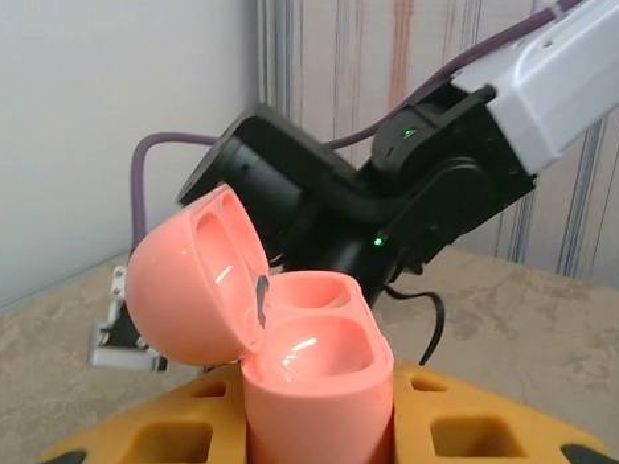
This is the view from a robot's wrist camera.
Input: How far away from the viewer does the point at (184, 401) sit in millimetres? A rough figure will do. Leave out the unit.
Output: 78
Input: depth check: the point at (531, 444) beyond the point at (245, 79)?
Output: no
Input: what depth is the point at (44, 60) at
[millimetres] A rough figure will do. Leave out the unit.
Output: 675
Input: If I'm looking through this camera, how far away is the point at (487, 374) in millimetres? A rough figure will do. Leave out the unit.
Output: 534
